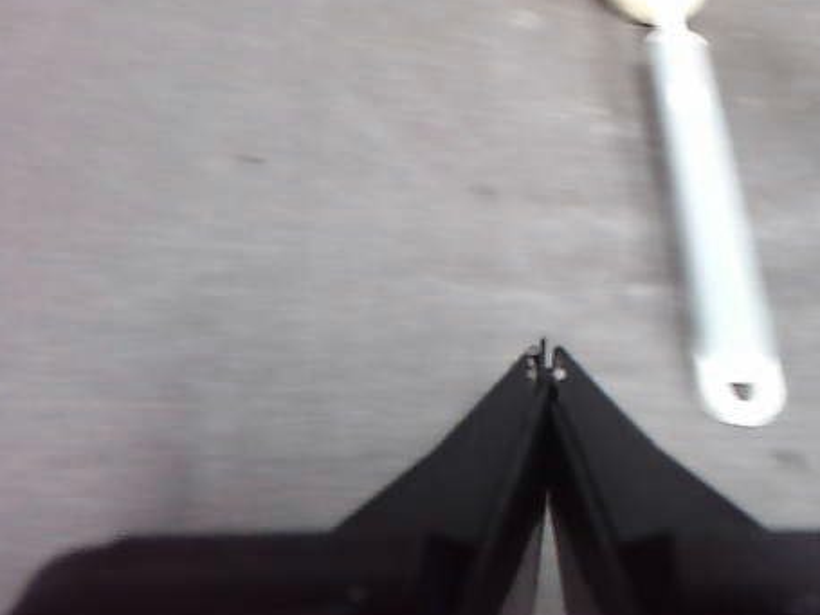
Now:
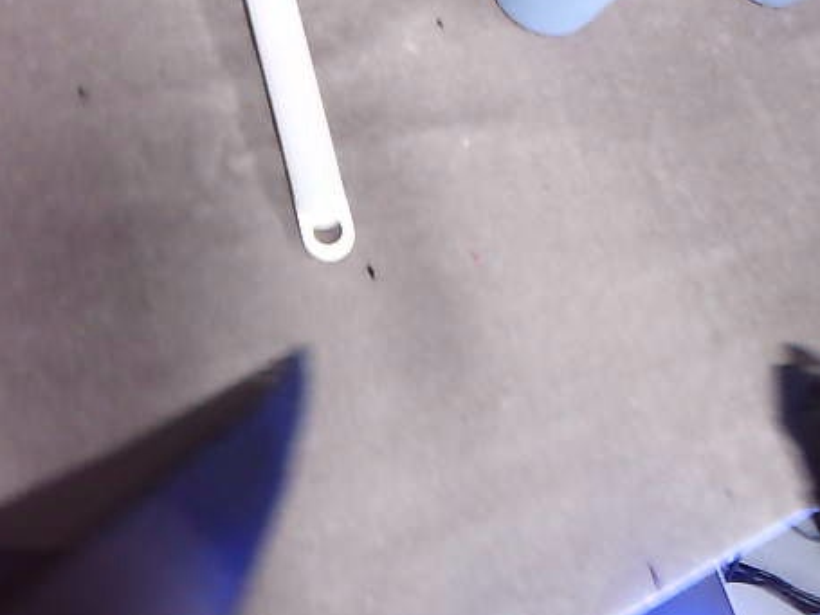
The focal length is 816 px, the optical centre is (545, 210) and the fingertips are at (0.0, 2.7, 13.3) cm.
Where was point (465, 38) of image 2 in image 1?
out of view
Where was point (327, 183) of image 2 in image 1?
[745, 335]
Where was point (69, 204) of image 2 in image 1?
[445, 285]
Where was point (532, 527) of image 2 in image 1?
out of view
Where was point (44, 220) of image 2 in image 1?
[416, 294]
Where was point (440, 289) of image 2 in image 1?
out of view
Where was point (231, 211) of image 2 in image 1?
[620, 337]
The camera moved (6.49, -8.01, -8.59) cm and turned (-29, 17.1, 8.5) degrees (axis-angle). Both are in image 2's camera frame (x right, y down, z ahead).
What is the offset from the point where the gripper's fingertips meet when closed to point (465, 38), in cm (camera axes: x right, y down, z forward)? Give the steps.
Same point in image 1: out of view, so can't triangulate
Depth by eye ≈ 37.0 cm
Right of the camera = (x − centre x) × depth / focal length = (465 − 545) × 37.0 / 816 = -3.6 cm
Down from the camera = (y − centre y) × depth / focal length = (38 − 210) × 37.0 / 816 = -7.8 cm
From the fingertips = (right, down, depth) − fingertips = (-3.6, -7.8, 37.0) − (0.0, 2.7, 13.3) = (-3.6, -10.5, 23.7) cm
Between the fingers? no
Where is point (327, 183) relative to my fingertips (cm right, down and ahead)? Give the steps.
Same point in image 1: (745, 335)
Lens distortion: small
Corrected for the turn = (745, 335) rotated by (29, -17.1, -8.5) degrees = (482, -105)
Shift in y = -105 − 183 = -288 px
Pixels from centre = -105 − 210 = -315 px
Depth = (focal length × move down − pixels from centre × move ahead) / shift = (816 × (-8.01) − (-315) × (-8.59)) / (-288) = (-6536.16 − 2705.85) / (-288) = -9242.01 / (-288) = 32.1 cm
Right of the camera = (x − centre x) × depth / focal length = (327 − 545) × 32.1 / 816 = -8.6 cm
Down from the camera = (y − centre y) × depth / focal length = (183 − 210) × 32.1 / 816 = -1.1 cm
From the fingertips = (right, down, depth) − fingertips = (-8.6, -1.1, 32.1) − (0.0, 2.7, 13.3) = (-8.6, -3.8, 18.8) cm
Between the fingers? no
